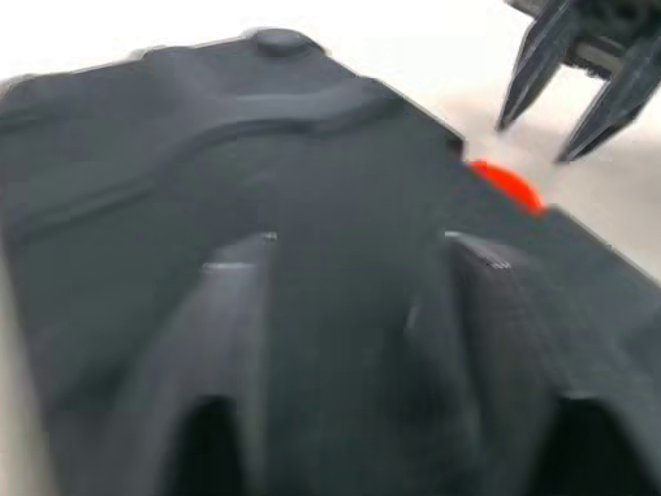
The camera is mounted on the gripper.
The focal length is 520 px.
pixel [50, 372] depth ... 8.5 centimeters.
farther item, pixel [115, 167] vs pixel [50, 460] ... Pixel [115, 167].
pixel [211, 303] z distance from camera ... 7.6 centimeters.
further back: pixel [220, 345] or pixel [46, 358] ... Pixel [46, 358].
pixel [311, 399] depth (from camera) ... 8.4 centimeters.
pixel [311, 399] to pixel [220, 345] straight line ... 2.4 centimeters.
